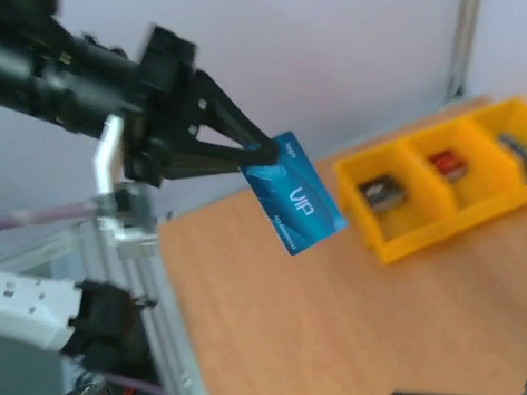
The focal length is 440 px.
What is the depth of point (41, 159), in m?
0.667
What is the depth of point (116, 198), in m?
0.257
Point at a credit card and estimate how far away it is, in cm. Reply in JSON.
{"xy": [304, 215], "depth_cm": 32.0}
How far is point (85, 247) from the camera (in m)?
0.738
